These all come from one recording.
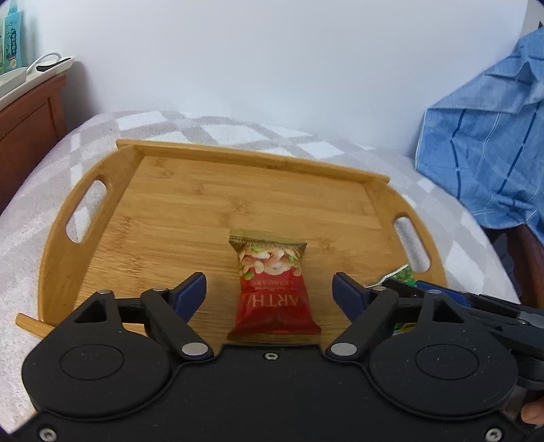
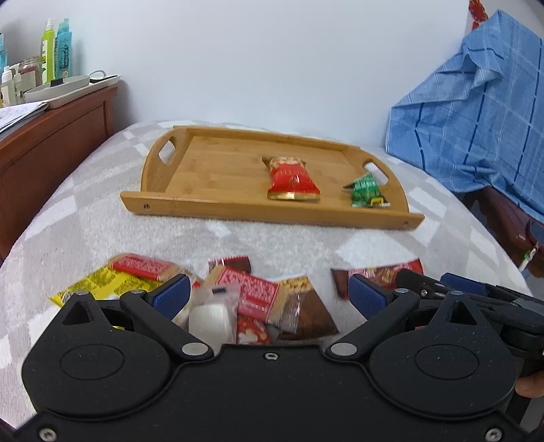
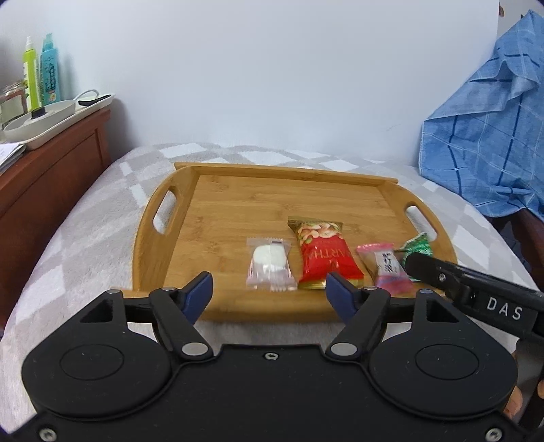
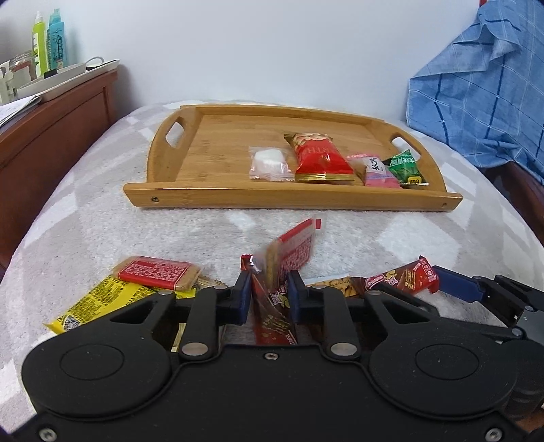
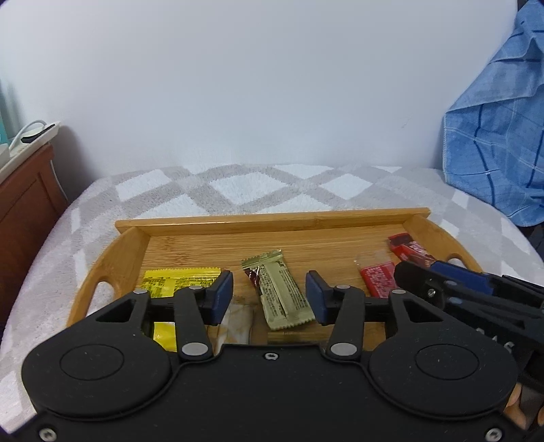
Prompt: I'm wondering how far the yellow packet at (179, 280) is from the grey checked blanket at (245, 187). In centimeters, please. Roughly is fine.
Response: Around 20 cm

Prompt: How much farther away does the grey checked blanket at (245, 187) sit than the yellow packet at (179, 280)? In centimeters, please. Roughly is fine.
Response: Around 18 cm

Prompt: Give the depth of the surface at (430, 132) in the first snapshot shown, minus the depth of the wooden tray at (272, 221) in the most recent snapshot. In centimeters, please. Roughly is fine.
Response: 23 cm

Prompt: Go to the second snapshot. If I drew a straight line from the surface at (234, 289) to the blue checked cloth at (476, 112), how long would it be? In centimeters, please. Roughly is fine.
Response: Around 88 cm

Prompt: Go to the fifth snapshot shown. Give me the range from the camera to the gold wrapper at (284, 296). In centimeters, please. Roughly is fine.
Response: Around 19 cm

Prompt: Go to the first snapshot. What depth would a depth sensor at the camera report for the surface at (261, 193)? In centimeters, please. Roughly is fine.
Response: Around 28 cm

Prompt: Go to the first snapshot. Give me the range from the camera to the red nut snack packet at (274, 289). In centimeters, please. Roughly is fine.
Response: Around 16 cm

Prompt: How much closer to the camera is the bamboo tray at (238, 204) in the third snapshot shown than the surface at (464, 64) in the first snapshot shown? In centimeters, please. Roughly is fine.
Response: 6 cm

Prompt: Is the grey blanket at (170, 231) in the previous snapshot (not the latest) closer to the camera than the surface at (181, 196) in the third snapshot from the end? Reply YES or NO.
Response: YES

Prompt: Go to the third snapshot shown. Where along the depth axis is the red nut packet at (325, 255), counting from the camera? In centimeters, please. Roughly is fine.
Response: Around 23 cm

